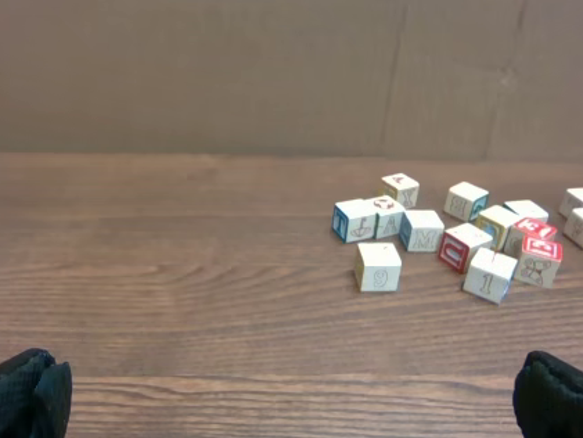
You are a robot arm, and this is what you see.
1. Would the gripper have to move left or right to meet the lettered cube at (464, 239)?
Right.
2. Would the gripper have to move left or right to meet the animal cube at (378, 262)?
Right.
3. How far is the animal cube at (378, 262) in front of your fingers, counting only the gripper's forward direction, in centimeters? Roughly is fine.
~24cm.
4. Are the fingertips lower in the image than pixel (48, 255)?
Yes.
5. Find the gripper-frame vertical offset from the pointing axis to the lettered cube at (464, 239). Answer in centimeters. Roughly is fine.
Down 12cm.
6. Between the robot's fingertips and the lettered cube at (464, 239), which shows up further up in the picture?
The lettered cube at (464, 239).
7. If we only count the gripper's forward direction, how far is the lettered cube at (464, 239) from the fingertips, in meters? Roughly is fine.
~0.27m.
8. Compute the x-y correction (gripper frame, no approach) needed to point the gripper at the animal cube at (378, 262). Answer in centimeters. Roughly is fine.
Right 8cm, down 12cm.
